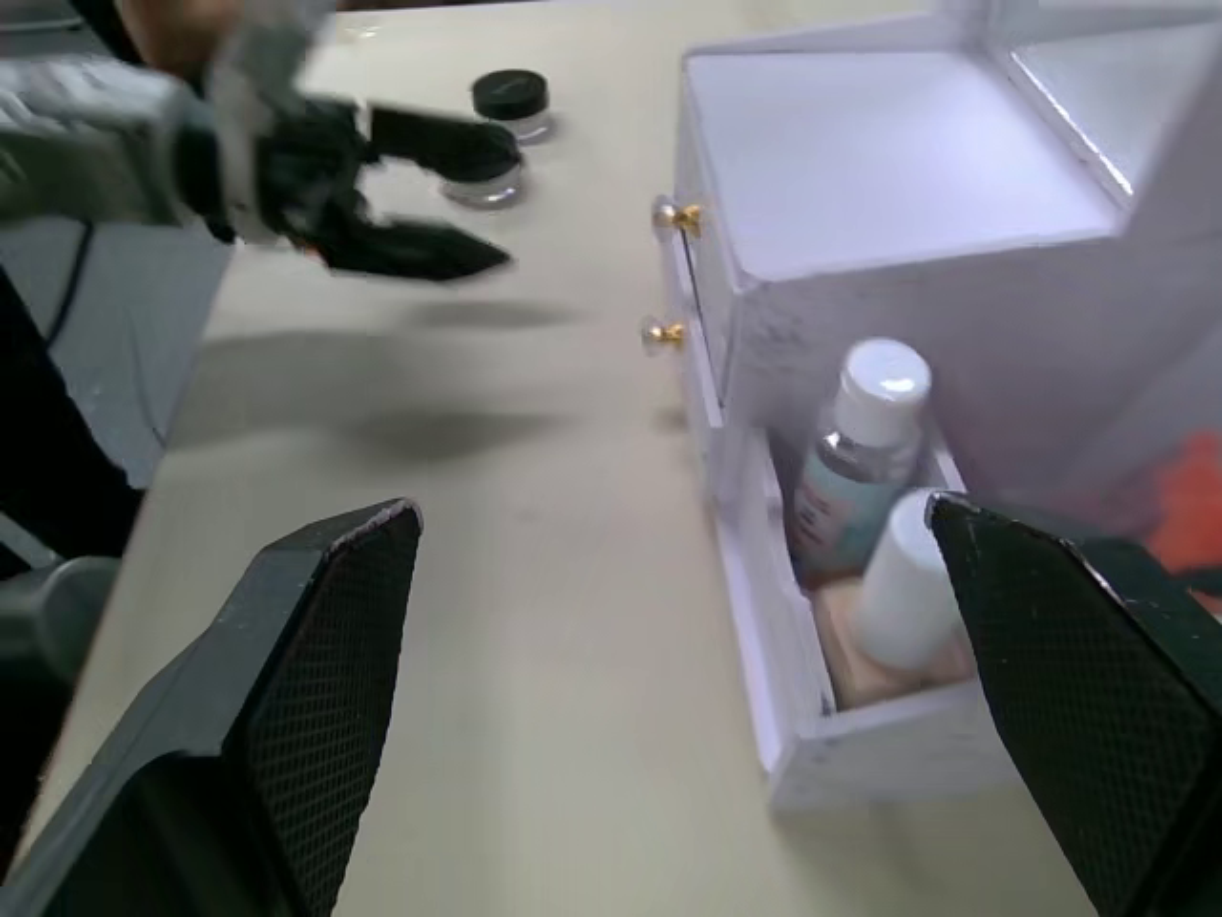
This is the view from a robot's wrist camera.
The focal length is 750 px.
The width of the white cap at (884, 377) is 2.1 centimeters.
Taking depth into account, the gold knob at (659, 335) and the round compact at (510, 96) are 25.9 centimeters apart.
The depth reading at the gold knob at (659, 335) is 31.6 centimeters.
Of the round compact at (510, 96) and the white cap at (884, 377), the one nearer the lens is the white cap.
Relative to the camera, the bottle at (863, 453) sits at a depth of 20.4 centimeters.
